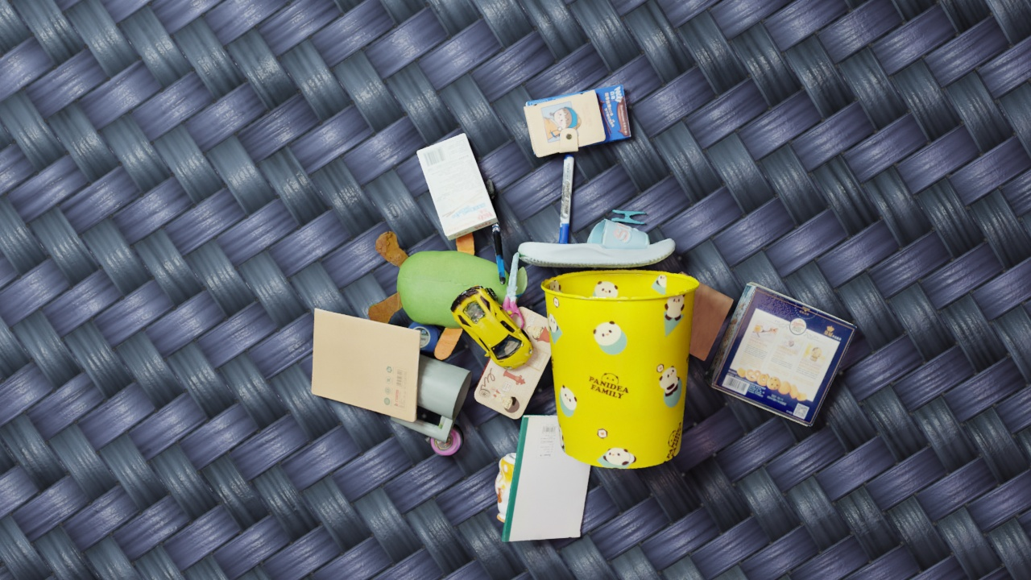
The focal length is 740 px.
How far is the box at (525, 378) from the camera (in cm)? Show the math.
Edges: (540, 314), (492, 410)
Physical span across the view ≈ 17.4 cm
Span in pixels = √((540 − 492)² + (410 − 314)²) = 107 px
Distance = focal length × physical span ÷ span in pixels = 740 × 17.4 ÷ 107 = 120.3 cm
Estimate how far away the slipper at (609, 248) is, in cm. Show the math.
Edges: (519, 245), (675, 245)
Physical span across the view ≈ 24.5 cm
Span in pixels = 675 − 519 = 156 px
Distance = focal length × physical span ÷ span in pixels = 740 × 24.5 ÷ 156 = 116.2 cm
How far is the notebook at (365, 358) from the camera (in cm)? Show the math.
Edges: (315, 309), (413, 421)
Physical span across the view ≈ 23.8 cm
Span in pixels = √((413 − 315)² + (421 − 309)²) = 149 px
Distance = focal length × physical span ÷ span in pixels = 740 × 23.8 ÷ 149 = 118.2 cm
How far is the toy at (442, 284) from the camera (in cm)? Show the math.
Edges: (376, 303), (502, 303)
Physical span across the view ≈ 20.2 cm
Span in pixels = 502 − 376 = 126 px
Distance = focal length × physical span ÷ span in pixels = 740 × 20.2 ÷ 126 = 118.6 cm
